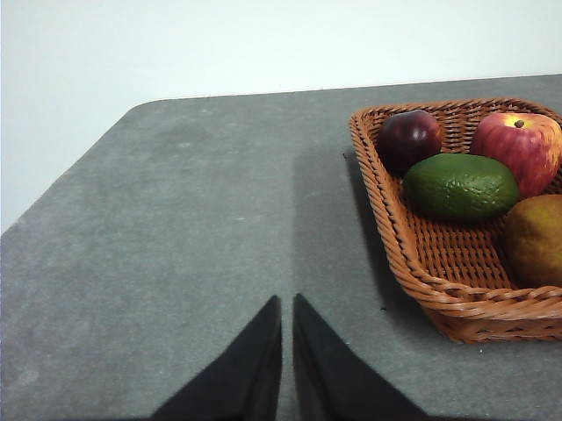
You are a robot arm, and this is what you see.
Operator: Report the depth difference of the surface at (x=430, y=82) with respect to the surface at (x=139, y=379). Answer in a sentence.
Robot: That's about 0.466 m.
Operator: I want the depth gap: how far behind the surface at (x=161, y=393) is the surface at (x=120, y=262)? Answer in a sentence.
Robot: The surface at (x=120, y=262) is farther by 0.102 m.
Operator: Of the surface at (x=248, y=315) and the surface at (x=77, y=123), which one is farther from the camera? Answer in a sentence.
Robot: The surface at (x=77, y=123) is farther.
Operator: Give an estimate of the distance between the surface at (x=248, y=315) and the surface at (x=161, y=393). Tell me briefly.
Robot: Just about 0.072 m.
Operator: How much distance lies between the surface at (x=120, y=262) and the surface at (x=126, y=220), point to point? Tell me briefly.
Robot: approx 0.065 m
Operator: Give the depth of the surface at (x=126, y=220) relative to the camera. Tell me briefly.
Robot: About 0.384 m.
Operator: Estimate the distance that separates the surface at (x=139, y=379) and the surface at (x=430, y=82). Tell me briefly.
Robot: Estimated: 0.661 m.
